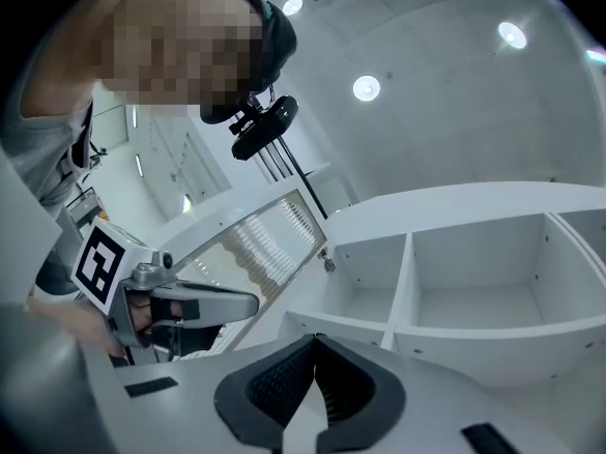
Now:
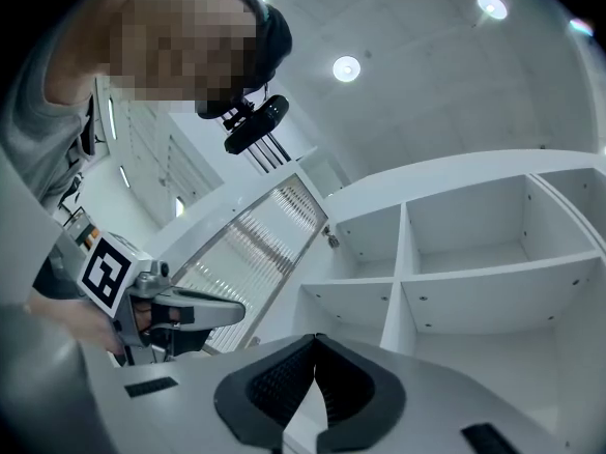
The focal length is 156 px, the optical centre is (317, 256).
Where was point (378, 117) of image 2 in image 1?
[392, 140]
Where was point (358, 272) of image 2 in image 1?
[354, 299]
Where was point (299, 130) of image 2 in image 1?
[315, 144]
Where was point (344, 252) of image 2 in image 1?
[340, 277]
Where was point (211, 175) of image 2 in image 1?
[221, 178]
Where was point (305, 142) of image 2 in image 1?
[318, 156]
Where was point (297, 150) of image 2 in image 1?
[310, 164]
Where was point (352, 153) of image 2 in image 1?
[363, 173]
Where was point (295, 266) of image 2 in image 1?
[283, 290]
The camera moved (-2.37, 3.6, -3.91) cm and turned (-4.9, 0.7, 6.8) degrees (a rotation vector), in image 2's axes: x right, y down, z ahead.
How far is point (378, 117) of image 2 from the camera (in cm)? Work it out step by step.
Match in image 1: (392, 140)
Lens distortion: too large to triangulate
Depth ~ 287.9 cm
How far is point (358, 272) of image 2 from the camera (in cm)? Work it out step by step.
Match in image 1: (354, 299)
Lens distortion: small
Without the rotation = (354, 299) rotated by (4.9, -0.7, -6.8) degrees = (355, 280)
Shift in y = 280 - 272 = 8 px, too small to triangulate
Depth ~ 68.8 cm
